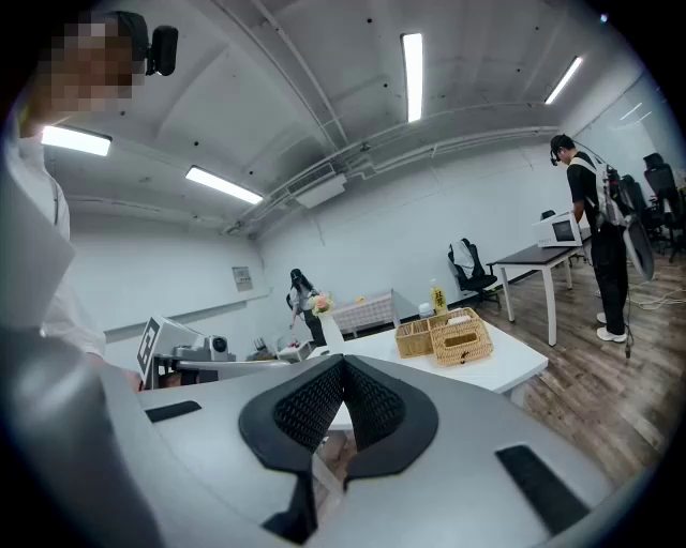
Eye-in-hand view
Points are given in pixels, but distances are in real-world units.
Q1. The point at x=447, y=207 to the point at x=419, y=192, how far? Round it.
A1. Roughly 0.6 m.

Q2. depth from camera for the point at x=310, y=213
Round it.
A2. Roughly 3.3 m.

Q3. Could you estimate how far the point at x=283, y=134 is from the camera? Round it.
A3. Roughly 1.8 m.

